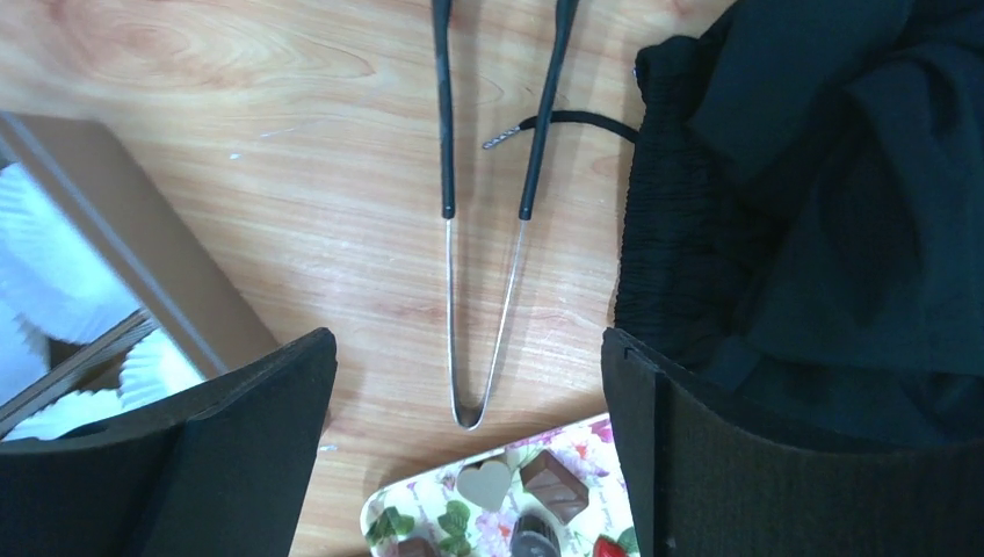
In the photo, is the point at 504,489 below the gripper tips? yes
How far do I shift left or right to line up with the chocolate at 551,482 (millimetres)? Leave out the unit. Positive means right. 40
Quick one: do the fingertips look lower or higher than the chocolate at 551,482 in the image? higher
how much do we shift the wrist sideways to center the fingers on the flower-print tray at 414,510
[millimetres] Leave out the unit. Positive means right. -35
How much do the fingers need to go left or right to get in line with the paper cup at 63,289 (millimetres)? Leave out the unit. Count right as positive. -206
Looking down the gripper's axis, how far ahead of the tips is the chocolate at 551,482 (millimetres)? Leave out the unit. 6
